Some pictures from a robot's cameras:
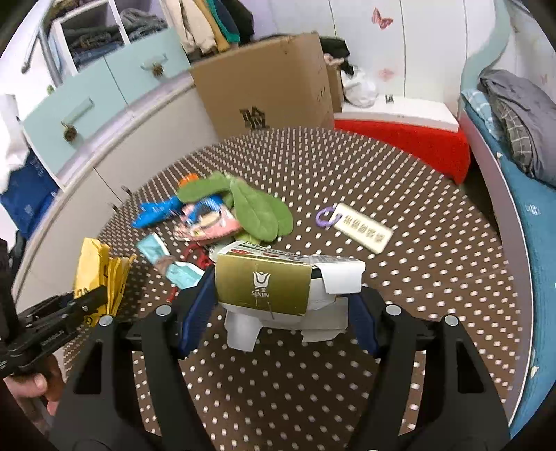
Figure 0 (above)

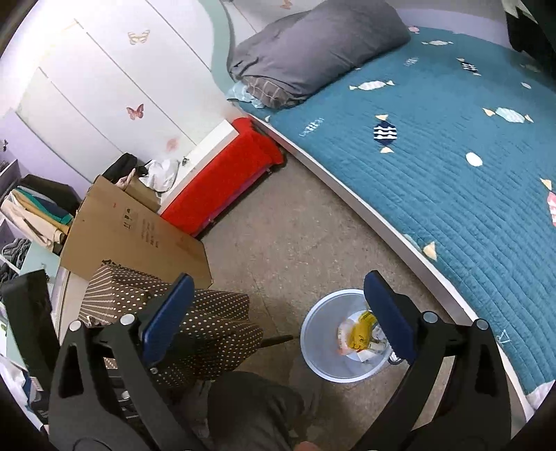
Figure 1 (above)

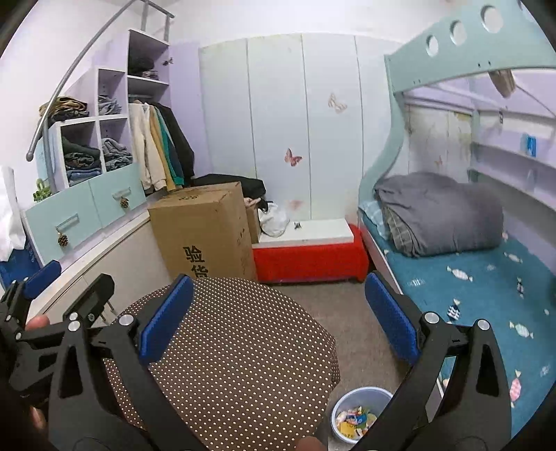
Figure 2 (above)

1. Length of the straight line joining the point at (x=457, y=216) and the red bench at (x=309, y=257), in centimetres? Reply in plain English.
They're about 98.8 cm apart.
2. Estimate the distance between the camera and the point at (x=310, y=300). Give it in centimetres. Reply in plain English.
Approximately 140.1 cm.
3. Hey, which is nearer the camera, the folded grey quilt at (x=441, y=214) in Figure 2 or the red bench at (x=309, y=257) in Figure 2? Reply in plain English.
It looks like the folded grey quilt is nearer.
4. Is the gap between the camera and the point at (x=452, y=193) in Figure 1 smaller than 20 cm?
No.
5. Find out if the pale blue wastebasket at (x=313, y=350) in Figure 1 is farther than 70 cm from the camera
No.
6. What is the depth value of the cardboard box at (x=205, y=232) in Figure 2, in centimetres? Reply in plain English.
Around 98.6 cm.
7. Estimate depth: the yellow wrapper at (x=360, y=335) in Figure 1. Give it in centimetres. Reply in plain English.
About 59.6 cm from the camera.
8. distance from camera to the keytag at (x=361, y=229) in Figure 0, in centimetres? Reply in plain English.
It's 17.0 cm away.
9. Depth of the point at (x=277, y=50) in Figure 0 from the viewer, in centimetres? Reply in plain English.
The camera is 50.8 cm from the point at (x=277, y=50) in Figure 0.
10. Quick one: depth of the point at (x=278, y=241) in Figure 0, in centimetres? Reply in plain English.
19.0 cm or so.
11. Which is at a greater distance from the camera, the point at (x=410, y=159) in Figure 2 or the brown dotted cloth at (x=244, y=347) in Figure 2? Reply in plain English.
The point at (x=410, y=159) in Figure 2, it's more distant.
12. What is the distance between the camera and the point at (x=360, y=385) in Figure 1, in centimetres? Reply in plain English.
Approximately 52.8 cm.
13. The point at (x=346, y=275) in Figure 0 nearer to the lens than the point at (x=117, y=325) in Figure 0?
No.
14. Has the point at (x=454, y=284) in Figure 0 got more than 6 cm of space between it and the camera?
Yes.
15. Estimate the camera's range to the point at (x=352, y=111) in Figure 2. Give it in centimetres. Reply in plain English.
Looks like 136.0 cm.
